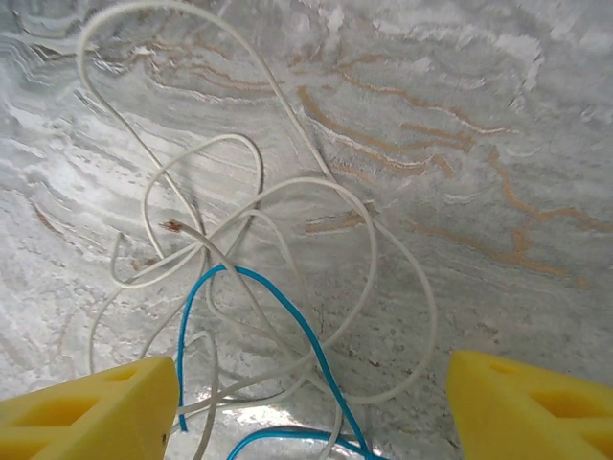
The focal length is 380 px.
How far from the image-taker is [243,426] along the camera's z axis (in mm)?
126

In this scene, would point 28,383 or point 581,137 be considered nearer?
point 581,137

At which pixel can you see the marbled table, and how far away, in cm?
[479,144], 11.1 cm

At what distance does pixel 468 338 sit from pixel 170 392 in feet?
0.267

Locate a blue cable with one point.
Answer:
(293, 310)

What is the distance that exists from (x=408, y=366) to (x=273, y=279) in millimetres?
51

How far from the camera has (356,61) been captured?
12.6cm

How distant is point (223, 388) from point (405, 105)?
0.370 ft

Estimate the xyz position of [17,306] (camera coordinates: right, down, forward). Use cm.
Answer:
(-13.1, 3.4, 16.7)

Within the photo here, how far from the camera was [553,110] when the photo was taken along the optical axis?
0.345 ft

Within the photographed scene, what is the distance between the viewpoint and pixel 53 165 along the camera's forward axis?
16.8cm

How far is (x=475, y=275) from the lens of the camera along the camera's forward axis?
0.107 metres

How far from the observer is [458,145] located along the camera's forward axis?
113mm

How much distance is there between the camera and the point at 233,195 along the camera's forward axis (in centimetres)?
13.6

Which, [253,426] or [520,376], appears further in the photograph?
[253,426]

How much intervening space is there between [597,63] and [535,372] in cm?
8.7

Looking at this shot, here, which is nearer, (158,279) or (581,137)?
(581,137)

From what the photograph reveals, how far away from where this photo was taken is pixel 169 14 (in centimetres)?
15.5

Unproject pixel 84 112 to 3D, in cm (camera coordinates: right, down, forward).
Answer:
(-9.9, -5.3, 16.5)
